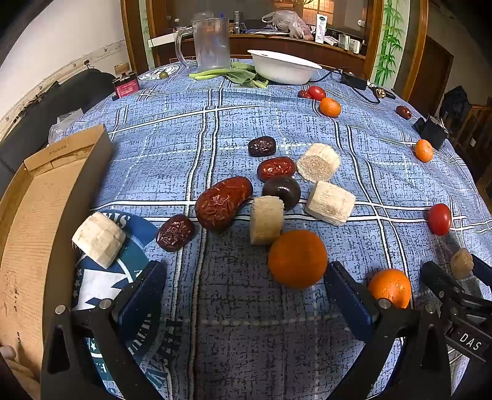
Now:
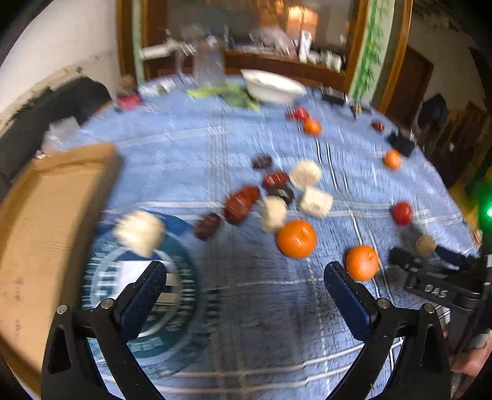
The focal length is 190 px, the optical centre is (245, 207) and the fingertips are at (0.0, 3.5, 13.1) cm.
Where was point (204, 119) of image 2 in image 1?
[201, 101]
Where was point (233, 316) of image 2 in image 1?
[191, 362]
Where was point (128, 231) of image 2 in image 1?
[81, 238]
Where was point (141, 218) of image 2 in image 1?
[96, 222]
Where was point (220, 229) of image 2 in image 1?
[193, 237]
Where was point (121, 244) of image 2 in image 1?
[83, 251]
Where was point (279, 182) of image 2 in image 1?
[281, 174]
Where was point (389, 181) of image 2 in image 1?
[422, 176]
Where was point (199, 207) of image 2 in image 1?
[174, 206]
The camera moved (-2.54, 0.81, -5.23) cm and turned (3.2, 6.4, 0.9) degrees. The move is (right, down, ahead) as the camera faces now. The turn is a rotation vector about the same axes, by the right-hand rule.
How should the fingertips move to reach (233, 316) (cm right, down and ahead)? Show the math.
Same point in image 1: (191, 362)
Lens distortion: too large to triangulate
Depth: about 12.0 cm
Right of the camera: about -0.9 cm
Down from the camera: about 7.9 cm
From the fingertips = (right, down, depth) - fingertips = (-0.9, 7.9, 12.0) - (0.0, 3.5, 13.1) = (-0.9, 4.4, -1.1) cm
Would closing now pinch that exact spot? no
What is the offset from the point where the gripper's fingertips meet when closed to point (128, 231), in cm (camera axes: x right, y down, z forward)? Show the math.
Same point in image 1: (81, 238)
Lens distortion: too large to triangulate
Depth: about 12.7 cm
Right of the camera: about -9.1 cm
Down from the camera: about 1.9 cm
From the fingertips = (right, down, depth) - fingertips = (-9.1, 1.9, 12.7) - (0.0, 3.5, 13.1) = (-9.1, -1.6, -0.4) cm
Would closing now pinch that exact spot? no
